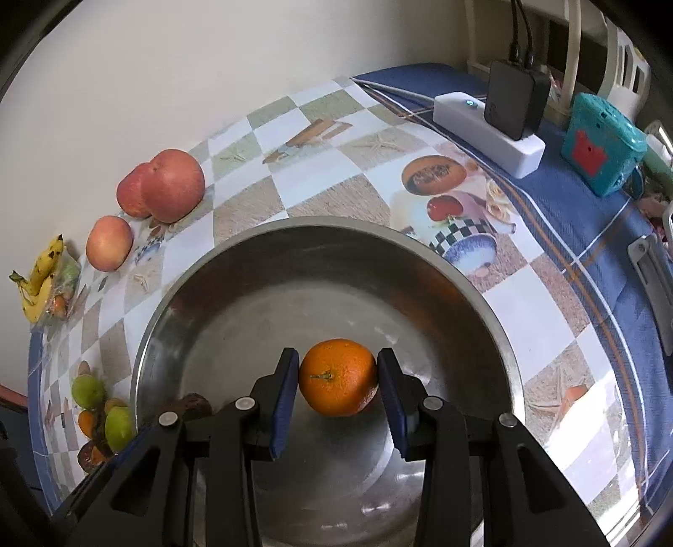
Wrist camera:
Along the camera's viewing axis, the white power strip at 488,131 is 6.2in out.
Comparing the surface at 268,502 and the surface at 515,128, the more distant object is the surface at 515,128.
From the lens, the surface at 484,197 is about 6.0in away.
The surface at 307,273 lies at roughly 6.2in from the camera.
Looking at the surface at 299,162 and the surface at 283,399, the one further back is the surface at 299,162.
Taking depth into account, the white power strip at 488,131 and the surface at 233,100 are 12.9in apart.
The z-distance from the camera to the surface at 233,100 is 10.8in.
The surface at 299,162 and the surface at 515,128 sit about 7.5in from each other.
